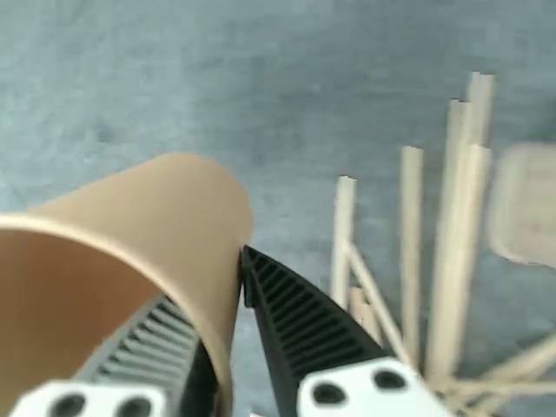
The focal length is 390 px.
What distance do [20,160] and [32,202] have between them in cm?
2.9

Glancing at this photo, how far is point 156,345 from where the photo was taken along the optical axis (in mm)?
90

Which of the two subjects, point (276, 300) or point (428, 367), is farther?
point (428, 367)

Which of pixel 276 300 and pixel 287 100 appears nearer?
pixel 276 300

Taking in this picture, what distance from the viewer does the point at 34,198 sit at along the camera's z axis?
0.265 m

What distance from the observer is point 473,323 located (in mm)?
245

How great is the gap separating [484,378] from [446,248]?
0.090 metres

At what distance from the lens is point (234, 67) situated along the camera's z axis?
0.792 ft

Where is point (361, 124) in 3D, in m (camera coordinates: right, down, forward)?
(0.056, -0.051, 0.243)

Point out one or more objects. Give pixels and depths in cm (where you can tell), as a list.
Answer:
- grey mat [173,69]: 24.3 cm
- paper cup [147,217]

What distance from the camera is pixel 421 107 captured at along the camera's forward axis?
238 millimetres

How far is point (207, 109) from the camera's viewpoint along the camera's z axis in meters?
0.246

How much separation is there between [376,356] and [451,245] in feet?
0.579

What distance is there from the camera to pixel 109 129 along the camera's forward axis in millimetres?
252

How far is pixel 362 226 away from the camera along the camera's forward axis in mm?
251

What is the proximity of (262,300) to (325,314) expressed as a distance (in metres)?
0.018

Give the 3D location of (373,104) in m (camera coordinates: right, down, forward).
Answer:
(0.063, -0.063, 0.241)
